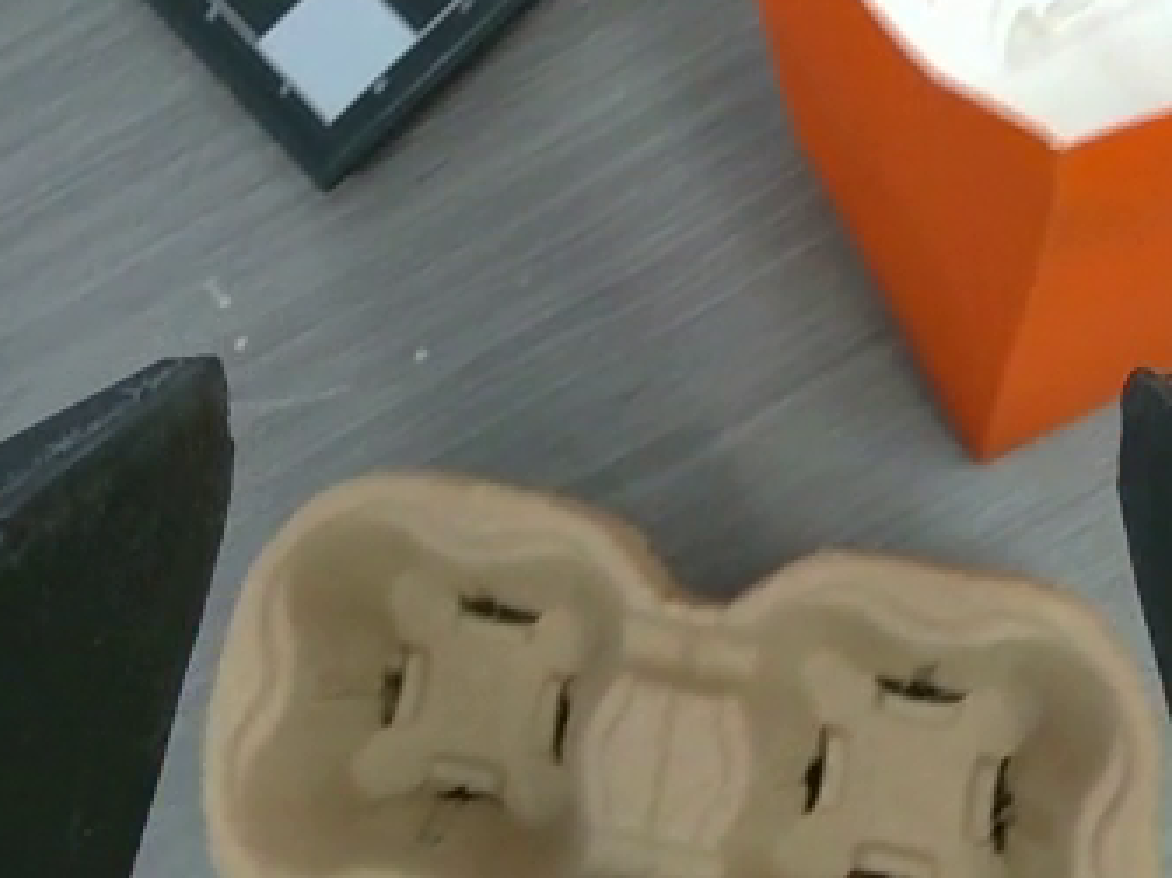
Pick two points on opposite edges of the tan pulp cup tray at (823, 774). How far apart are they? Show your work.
Physical size ≈ 21.2 cm
Opposite edges: (216, 685), (1159, 856)
Apparent size = √((1159 - 216)² + (856 - 685)²) = 958 px
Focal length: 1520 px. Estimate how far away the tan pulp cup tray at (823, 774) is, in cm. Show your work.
Depth = focal length × physical size / apparent size = 1520 × 21.2 / 958 = 33.6 cm
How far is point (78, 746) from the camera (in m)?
0.114
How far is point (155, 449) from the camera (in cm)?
12.9
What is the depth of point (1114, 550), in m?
0.403
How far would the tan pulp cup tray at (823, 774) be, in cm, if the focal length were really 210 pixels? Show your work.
Depth = focal length × physical size / apparent size = 210 × 21.2 / 958 = 4.6 cm
